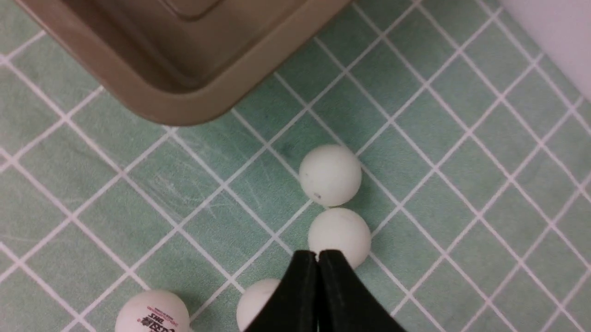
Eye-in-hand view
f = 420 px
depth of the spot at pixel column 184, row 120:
18.6 cm
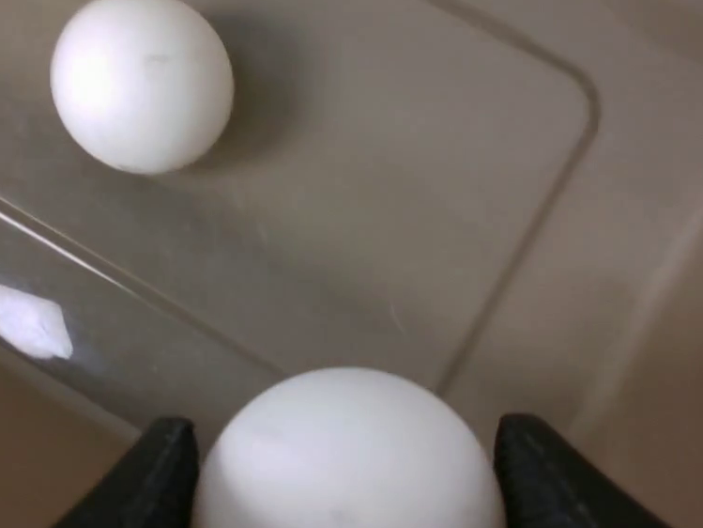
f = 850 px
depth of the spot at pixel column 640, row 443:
18.3 cm
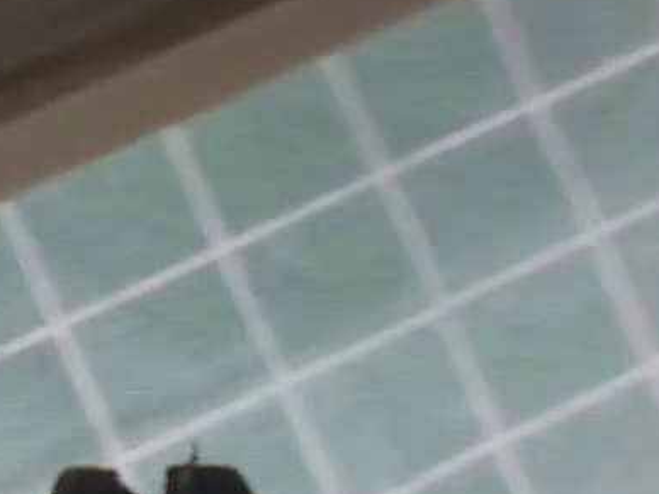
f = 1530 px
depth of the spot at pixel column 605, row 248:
41.9 cm
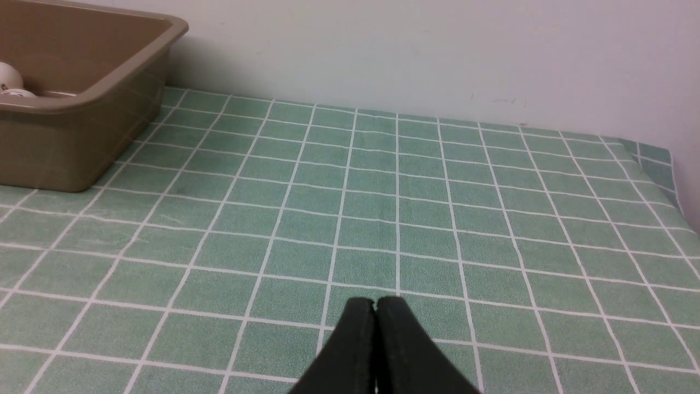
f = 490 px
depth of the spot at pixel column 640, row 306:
36.0 cm
